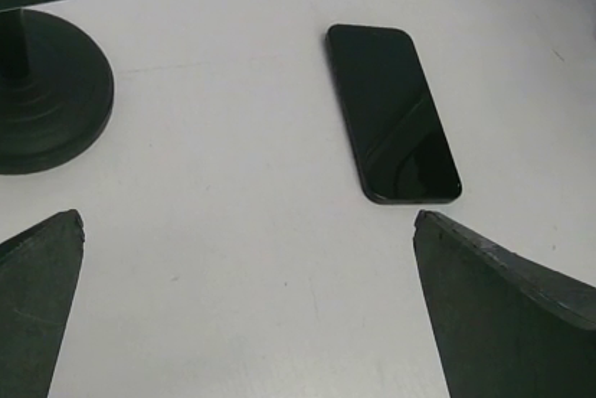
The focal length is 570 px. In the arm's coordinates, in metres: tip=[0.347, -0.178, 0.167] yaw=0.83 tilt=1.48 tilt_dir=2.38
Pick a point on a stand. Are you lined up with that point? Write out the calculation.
Stand: at (12, 85)
Spot straight below the gripper: (172, 367)
Error right in the picture ≈ -0.104 m
Error up in the picture ≈ 0.138 m
Picture right, in the arm's axes = (cos(yaw), sin(yaw)) = (cos(0.83), sin(0.83)) = (0.675, 0.738)
Picture up, in the arm's axes = (-sin(yaw), cos(yaw)) = (-0.738, 0.675)
Move = error right * picture right + error up * picture up = -0.104 * (0.675, 0.738) + 0.138 * (-0.738, 0.675) = (-0.172, 0.016) m
New position = tip + move = (0.347, -0.178) + (-0.172, 0.016) = (0.175, -0.162) m
Distance to move = sqrt((-0.172)^2 + 0.016^2) = 0.173 m
Lined up (within 0.02 m)? 0.173 >= 0.02, so no
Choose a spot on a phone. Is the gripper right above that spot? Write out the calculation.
Phone: at (402, 153)
Spot straight below the gripper: (172, 367)
Error right in the picture ≈ 0.140 m
Error up in the picture ≈ 0.145 m
Picture right, in the arm's axes = (cos(yaw), sin(yaw)) = (cos(0.83), sin(0.83)) = (0.675, 0.738)
Picture up, in the arm's axes = (-sin(yaw), cos(yaw)) = (-0.738, 0.675)
Move = error right * picture right + error up * picture up = 0.140 * (0.675, 0.738) + 0.145 * (-0.738, 0.675) = (-0.013, 0.201) m
New position = tip + move = (0.347, -0.178) + (-0.013, 0.201) = (0.334, 0.023) m
Distance to move = sqrt((-0.013)^2 + 0.201^2) = 0.201 m
Lined up (within 0.02 m)? 0.201 >= 0.02, so no
